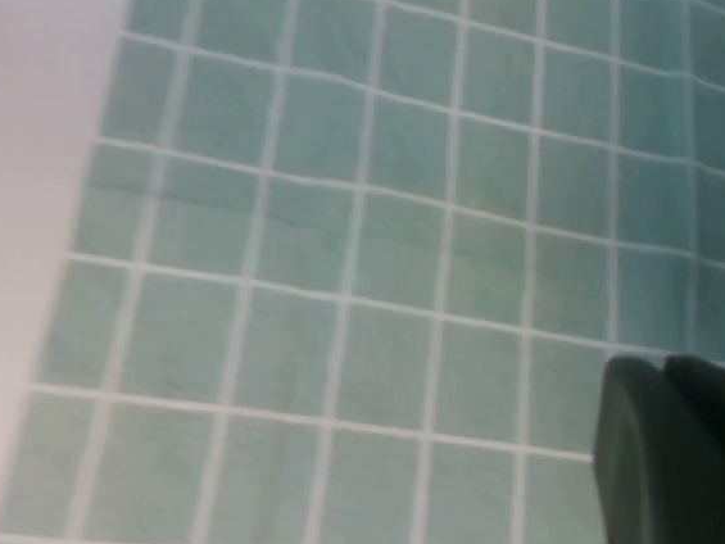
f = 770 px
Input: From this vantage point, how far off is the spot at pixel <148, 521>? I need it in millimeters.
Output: about 251 millimeters
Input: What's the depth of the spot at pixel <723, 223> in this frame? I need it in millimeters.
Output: about 347 millimeters
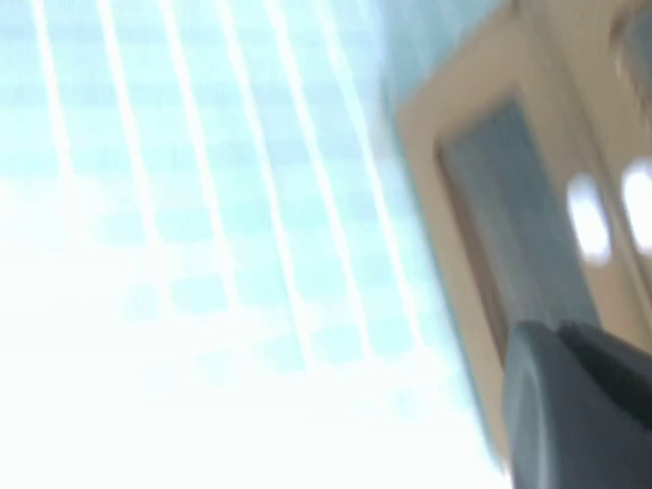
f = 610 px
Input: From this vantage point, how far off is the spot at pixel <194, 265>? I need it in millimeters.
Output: about 353 millimeters
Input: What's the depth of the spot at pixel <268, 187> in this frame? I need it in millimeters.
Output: about 379 millimeters
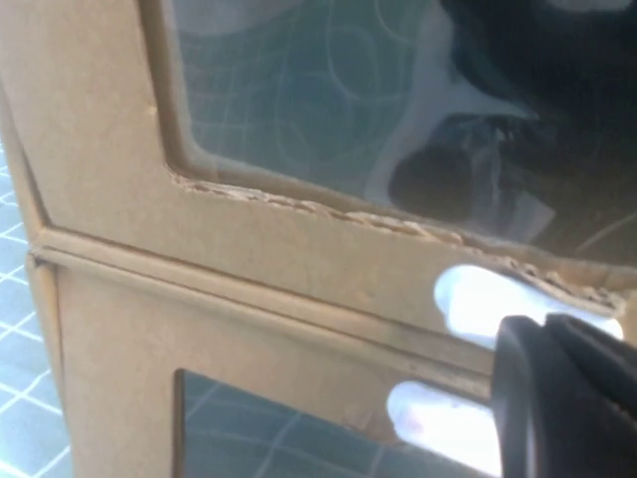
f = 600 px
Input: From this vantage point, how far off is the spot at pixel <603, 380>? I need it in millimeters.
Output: about 75 millimeters
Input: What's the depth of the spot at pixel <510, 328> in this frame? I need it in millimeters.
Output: about 109 millimeters
